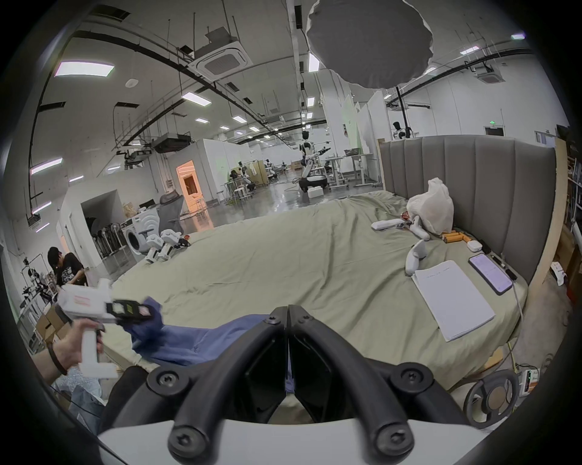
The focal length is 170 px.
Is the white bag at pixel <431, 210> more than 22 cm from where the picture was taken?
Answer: Yes
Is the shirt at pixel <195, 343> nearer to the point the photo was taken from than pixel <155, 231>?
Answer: Yes
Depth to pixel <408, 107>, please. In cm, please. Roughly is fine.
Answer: 581 cm
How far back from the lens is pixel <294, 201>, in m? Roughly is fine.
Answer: 3.80 m
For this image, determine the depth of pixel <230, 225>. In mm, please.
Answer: 1242 mm
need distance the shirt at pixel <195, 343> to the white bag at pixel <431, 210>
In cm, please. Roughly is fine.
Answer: 81 cm
